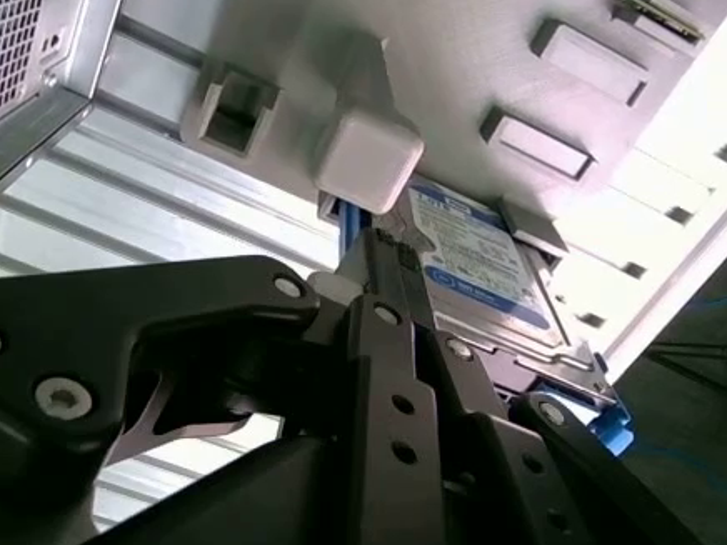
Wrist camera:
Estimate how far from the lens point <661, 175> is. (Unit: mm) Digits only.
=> 372
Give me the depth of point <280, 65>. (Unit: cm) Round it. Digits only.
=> 33
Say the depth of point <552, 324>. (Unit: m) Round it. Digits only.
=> 0.27
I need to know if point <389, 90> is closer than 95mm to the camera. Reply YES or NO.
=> NO
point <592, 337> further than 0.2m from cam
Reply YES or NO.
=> YES
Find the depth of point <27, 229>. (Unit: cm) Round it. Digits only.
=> 37
